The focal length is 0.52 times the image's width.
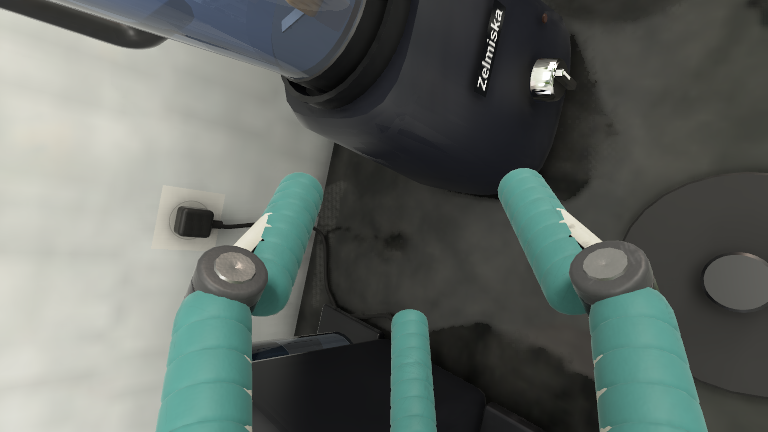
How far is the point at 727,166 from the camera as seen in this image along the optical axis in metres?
0.328

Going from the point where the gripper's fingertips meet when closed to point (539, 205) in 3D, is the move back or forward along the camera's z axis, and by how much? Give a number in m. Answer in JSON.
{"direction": "back", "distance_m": 0.026}

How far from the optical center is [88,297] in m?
0.454

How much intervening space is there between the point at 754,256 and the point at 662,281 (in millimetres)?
69

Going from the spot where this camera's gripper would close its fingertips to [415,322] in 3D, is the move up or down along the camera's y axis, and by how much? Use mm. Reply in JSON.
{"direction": "down", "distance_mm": 26}

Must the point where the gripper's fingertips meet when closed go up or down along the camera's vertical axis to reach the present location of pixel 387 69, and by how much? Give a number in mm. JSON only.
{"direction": "up", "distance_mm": 117}

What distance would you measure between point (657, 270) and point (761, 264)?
0.236ft

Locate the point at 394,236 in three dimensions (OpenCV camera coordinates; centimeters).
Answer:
(1.4, 2.8, 55.3)

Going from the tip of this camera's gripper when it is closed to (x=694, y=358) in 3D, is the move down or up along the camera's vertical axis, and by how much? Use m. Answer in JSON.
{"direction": "down", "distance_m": 0.095}

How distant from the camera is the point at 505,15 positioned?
1.072 feet

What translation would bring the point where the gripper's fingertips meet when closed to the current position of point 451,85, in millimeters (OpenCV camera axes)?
(41, -109, 173)

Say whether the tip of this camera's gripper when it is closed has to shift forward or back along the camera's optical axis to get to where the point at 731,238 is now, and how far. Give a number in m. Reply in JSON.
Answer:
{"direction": "forward", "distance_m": 0.174}

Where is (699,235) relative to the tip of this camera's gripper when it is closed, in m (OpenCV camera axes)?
(0.235, 0.002, 0.187)

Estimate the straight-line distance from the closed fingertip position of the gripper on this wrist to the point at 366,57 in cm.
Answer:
19.7

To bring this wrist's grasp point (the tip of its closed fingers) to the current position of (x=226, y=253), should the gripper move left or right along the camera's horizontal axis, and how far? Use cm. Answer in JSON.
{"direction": "left", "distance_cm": 4.0}

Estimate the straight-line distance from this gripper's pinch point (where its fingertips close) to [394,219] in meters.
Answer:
0.427

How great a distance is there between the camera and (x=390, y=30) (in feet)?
0.907

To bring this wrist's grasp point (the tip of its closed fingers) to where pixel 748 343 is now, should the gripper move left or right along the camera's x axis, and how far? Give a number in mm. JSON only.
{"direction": "right", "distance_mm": 251}

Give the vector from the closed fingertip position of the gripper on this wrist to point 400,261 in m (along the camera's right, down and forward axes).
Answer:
(0.013, 0.047, 0.412)

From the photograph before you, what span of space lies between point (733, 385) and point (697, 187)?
0.147 metres
